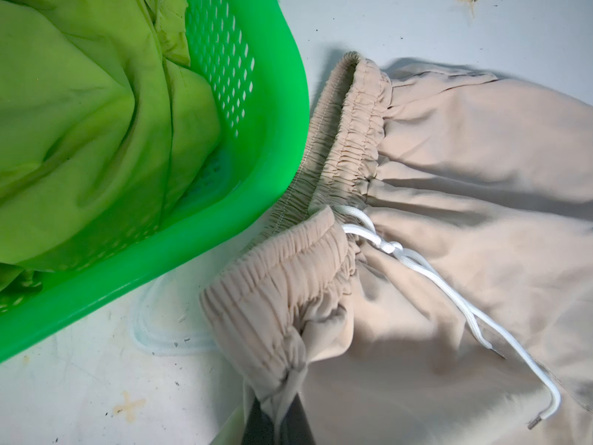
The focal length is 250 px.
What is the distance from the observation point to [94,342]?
174mm

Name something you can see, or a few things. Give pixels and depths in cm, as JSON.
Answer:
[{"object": "lime green cloth shorts", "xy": [43, 115], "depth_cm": 12.2}, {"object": "beige cloth shorts", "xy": [467, 184], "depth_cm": 24.3}, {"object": "bright green perforated plastic basket", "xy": [274, 154], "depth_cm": 12.7}]

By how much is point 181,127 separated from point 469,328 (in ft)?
0.904

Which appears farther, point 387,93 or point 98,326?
point 387,93

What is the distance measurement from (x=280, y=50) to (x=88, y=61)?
112 mm

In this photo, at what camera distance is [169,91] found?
0.181m

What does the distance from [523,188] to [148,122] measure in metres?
0.323

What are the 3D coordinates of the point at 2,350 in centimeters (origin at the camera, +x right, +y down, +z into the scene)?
(-12.1, 4.8, 8.8)

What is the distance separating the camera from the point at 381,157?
234mm

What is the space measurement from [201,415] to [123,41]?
0.266 m

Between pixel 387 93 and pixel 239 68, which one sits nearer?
pixel 239 68

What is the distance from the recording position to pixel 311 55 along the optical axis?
23.8 cm

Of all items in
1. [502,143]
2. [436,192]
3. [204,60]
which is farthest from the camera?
[502,143]

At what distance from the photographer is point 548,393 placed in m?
0.210

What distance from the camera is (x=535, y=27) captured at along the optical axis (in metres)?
0.307

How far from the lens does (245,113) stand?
168 millimetres

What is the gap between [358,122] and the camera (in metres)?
0.221

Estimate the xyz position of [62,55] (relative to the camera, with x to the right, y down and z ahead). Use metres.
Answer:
(-0.132, -0.088, 0.136)
